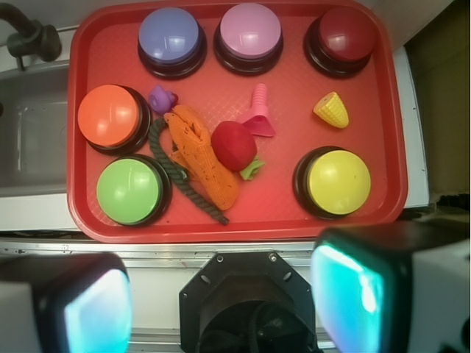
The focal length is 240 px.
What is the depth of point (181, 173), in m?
0.292
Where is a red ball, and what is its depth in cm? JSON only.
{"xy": [233, 145], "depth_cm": 26.3}
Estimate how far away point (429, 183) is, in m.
0.301
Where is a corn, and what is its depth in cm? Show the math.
Position in the image: (332, 110)
Edges: (321, 98), (345, 126)
Span in the image = sqrt((345 - 321)**2 + (126 - 98)**2) = 37 px
Physical span ~ 4.4 cm
Distance from the camera = focal length * physical span / span in the image = 240 * 4.4 / 37 = 28.5 cm
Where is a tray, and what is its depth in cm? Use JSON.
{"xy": [287, 88], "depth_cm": 30.3}
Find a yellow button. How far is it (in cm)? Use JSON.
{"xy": [338, 181], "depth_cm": 26.0}
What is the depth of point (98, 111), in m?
0.277
